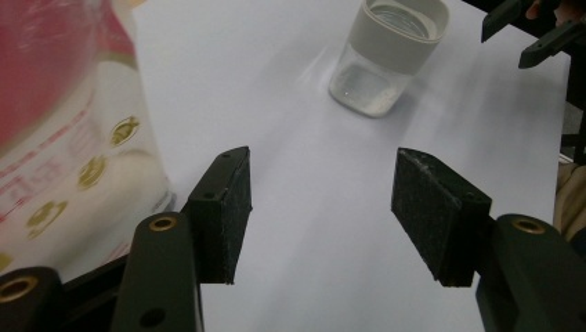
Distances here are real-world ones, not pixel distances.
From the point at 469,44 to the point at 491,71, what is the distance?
0.051 meters

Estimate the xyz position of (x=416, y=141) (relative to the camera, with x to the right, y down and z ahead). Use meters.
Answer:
(0.132, -0.026, 0.320)

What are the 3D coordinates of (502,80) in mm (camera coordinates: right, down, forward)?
(279, -114, 397)

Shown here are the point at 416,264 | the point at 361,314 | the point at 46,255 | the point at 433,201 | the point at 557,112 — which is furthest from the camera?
the point at 557,112

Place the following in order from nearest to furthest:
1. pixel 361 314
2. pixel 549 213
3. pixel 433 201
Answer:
pixel 433 201 → pixel 361 314 → pixel 549 213

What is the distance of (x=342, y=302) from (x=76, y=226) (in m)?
0.184

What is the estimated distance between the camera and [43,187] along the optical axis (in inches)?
4.18

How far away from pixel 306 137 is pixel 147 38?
0.203 meters

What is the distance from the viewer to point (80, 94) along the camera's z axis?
0.109 meters

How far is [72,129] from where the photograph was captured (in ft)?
0.361

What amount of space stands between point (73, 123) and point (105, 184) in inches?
1.29

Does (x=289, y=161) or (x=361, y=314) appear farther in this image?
(x=289, y=161)

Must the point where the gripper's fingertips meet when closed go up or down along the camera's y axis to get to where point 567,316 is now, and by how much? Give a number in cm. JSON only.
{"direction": "down", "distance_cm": 2.2}

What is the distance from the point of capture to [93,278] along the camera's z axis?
0.217 feet

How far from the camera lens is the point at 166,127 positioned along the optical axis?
0.895ft

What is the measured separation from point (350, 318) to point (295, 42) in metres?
0.298

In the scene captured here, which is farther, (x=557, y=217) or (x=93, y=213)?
(x=557, y=217)

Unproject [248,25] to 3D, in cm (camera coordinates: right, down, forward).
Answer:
(-5.4, -16.8, 35.8)

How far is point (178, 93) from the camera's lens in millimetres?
294

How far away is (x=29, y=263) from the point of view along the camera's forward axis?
0.361ft

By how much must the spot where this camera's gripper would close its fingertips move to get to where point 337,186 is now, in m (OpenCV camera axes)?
(0.031, 0.016, 0.166)

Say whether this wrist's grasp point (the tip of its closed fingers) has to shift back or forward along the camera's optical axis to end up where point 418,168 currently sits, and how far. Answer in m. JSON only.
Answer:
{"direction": "back", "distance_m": 0.021}

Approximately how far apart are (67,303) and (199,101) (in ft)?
0.831

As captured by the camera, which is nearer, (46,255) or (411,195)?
(411,195)

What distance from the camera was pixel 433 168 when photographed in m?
0.088

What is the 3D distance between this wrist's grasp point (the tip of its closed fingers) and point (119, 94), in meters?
0.093

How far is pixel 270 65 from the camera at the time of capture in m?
0.333
